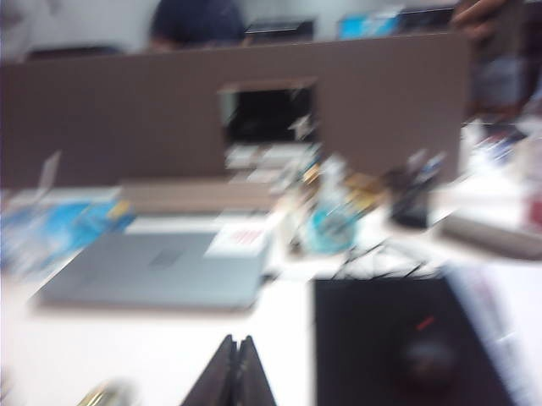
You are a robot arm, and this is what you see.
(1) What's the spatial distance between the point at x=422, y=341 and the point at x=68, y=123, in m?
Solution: 0.864 m
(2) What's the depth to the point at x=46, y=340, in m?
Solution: 0.496 m
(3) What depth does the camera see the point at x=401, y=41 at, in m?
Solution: 0.763 m
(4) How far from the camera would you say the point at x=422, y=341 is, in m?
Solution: 0.417 m
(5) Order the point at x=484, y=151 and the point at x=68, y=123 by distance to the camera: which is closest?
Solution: the point at x=68, y=123
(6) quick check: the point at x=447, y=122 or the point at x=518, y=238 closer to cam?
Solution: the point at x=518, y=238
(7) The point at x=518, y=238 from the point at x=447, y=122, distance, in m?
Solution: 0.323 m
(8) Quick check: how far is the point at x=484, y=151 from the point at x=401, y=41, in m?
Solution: 0.561 m
